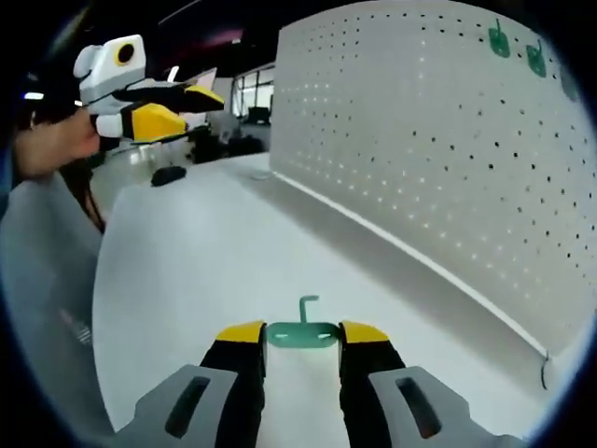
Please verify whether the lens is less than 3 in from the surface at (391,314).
No
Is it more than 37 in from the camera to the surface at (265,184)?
No
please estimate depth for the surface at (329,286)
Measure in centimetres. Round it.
That's 19 cm.
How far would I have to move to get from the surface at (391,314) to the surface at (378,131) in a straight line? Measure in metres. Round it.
0.22 m
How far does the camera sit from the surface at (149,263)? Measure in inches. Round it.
The surface at (149,263) sits about 7 in away.
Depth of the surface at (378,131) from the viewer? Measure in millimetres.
It's roughly 225 mm from the lens.
